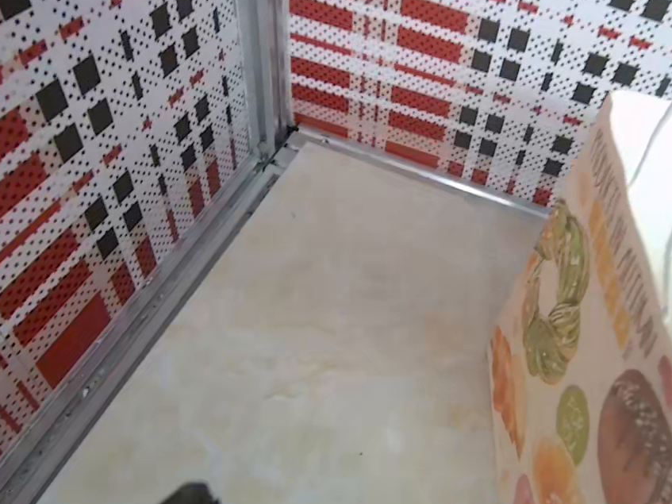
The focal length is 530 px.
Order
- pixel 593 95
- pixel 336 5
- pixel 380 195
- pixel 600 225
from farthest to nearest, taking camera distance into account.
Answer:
pixel 380 195, pixel 336 5, pixel 593 95, pixel 600 225

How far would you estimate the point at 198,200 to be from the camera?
0.61 meters

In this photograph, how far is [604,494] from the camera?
23.0cm

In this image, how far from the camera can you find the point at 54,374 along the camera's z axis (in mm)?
504

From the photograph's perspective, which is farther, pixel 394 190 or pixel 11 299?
pixel 394 190

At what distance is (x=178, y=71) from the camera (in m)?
0.50

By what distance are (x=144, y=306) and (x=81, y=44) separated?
0.770 feet

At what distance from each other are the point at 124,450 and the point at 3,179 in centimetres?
18.6

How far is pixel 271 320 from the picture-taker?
49.4cm

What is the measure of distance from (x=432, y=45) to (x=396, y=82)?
63 millimetres

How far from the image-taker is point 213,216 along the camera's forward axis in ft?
2.03

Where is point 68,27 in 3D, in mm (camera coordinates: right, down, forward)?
(-163, -136, 389)

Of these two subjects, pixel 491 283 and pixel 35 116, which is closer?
pixel 35 116

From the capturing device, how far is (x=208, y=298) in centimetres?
50.8

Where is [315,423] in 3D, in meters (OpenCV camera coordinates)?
(-0.010, 0.122, 0.441)

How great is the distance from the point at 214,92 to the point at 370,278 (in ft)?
0.76

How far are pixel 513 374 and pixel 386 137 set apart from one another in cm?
34.1

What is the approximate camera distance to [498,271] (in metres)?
0.53

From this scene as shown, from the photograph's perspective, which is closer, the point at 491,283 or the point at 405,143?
the point at 491,283

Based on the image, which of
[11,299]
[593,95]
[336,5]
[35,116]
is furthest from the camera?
[336,5]

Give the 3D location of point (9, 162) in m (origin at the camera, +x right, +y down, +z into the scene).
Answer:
(-0.191, -0.054, 0.388)

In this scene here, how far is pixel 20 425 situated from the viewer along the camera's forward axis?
1.606ft

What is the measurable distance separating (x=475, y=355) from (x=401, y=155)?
0.893 feet
